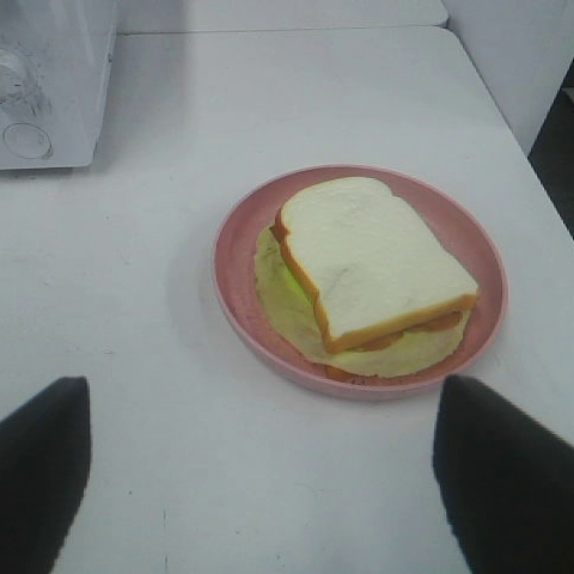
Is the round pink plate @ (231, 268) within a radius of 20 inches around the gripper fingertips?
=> yep
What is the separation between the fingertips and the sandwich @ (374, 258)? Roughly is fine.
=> 12 inches
